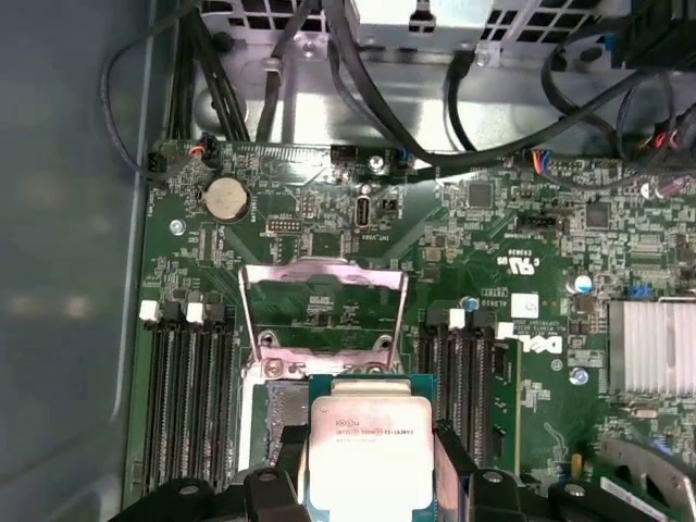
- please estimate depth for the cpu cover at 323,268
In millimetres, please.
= 207
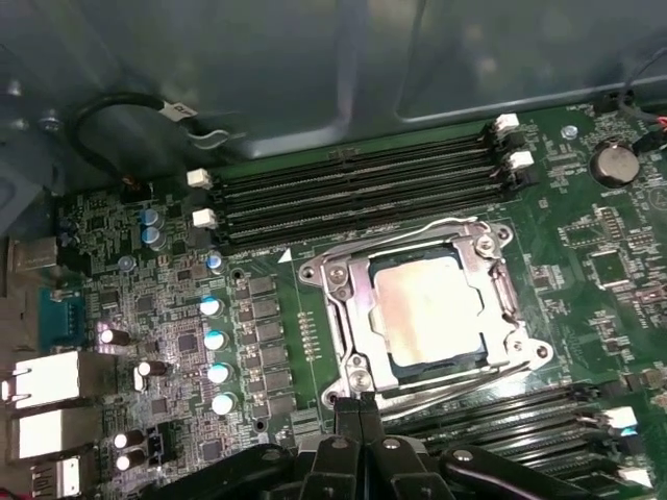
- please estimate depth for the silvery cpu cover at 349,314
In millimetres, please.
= 181
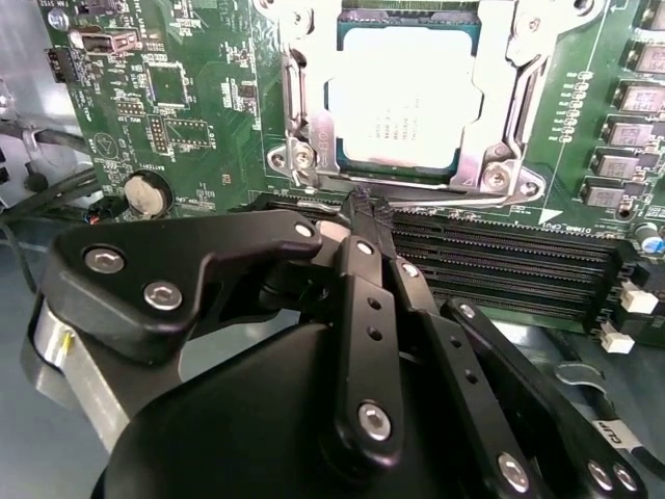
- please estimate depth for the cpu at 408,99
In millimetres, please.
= 132
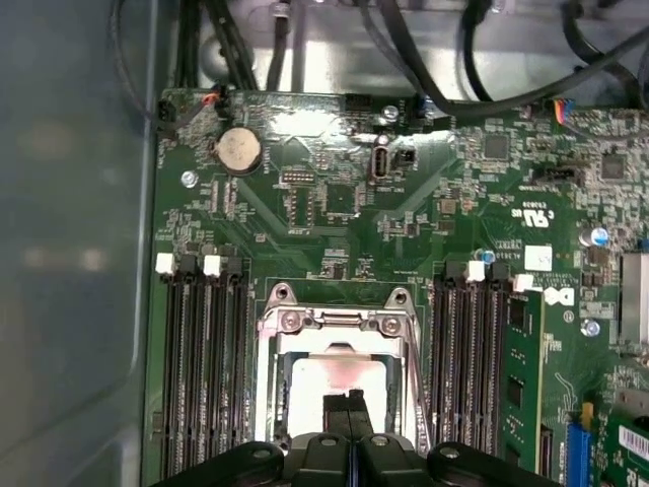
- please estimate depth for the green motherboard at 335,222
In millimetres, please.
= 192
